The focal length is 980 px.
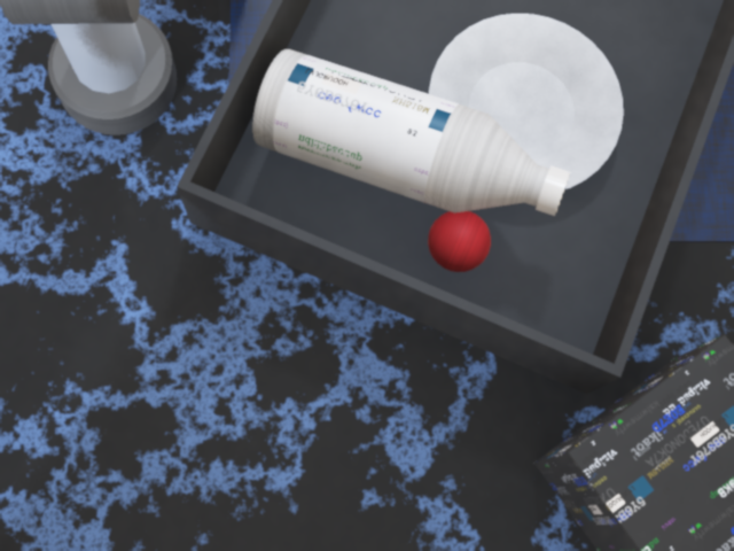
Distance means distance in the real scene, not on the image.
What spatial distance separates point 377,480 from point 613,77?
333 mm

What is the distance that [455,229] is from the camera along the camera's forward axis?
2.142 ft

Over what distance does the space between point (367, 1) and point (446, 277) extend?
0.220 metres

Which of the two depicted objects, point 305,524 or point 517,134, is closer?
point 305,524

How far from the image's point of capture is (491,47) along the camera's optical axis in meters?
0.723

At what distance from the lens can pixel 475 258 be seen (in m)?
0.658

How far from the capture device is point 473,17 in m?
0.741

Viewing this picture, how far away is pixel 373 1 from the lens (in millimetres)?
739

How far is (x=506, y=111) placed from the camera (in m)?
0.718

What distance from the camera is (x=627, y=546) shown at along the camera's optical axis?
58.2 centimetres

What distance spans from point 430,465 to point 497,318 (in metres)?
0.118

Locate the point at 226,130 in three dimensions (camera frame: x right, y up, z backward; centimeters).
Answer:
(-9.3, 9.7, -65.4)

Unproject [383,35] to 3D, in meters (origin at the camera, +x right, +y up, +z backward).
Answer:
(0.012, 0.179, -0.733)

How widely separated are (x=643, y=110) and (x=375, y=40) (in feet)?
0.675

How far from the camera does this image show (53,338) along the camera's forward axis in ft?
2.181

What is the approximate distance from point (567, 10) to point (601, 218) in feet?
0.545

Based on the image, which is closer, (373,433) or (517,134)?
(373,433)

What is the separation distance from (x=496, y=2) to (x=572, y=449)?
0.352 meters

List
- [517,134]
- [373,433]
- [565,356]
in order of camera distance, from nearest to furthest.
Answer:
1. [565,356]
2. [373,433]
3. [517,134]

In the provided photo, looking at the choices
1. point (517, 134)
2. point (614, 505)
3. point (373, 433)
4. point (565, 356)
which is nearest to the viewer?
point (614, 505)

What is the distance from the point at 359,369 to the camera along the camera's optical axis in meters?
0.672

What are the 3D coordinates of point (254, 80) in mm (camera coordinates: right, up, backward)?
(-77, 133, -670)

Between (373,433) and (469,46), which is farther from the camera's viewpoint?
(469,46)
